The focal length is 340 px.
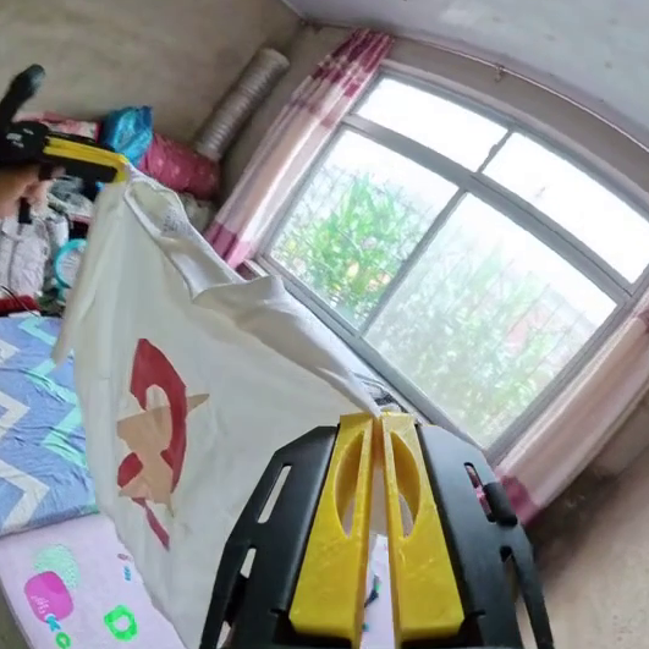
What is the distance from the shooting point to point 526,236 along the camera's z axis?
1720mm

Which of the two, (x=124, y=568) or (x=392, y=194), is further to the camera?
(x=392, y=194)

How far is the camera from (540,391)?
1.628 metres

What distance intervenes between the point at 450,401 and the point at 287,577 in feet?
6.835

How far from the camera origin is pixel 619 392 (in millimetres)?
1146

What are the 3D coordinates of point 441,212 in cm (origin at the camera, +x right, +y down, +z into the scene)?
(68.0, -71.0, 200.7)

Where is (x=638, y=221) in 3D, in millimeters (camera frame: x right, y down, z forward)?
(1584, -676, 1325)

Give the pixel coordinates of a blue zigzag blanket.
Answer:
(15, 421)

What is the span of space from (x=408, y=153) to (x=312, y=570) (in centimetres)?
246.4

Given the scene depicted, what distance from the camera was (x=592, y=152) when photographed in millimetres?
1403

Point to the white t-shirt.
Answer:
[196,397]

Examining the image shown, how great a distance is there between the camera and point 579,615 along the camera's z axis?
71.6 cm

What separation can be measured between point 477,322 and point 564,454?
2.926ft

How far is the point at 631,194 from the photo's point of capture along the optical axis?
1331 mm

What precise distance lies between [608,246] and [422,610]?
2.074m

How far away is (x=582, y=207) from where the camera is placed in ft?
4.993

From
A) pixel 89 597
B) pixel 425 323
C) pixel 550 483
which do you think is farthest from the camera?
pixel 425 323

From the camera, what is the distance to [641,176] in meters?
1.241

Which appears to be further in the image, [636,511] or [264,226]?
[264,226]
